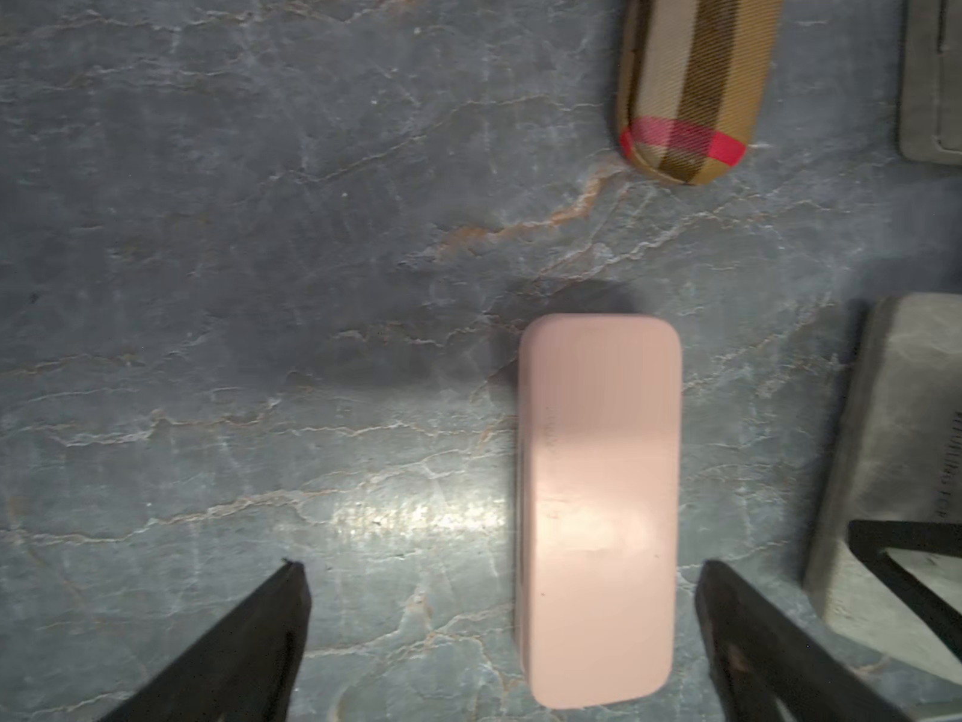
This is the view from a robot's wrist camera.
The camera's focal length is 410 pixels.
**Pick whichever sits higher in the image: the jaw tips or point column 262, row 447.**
In the image, point column 262, row 447 appears higher than the jaw tips.

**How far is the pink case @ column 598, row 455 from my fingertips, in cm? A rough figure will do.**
It's 9 cm.

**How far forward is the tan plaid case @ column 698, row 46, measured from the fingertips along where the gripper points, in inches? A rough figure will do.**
The tan plaid case @ column 698, row 46: 5 in.

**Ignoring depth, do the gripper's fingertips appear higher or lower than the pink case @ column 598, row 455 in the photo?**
The gripper's fingertips are lower in the photo.

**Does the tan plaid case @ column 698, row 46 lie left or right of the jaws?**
Right, no doubt.

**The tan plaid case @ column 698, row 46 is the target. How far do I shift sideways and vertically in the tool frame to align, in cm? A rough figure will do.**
You'd move 8 cm right and 12 cm up.

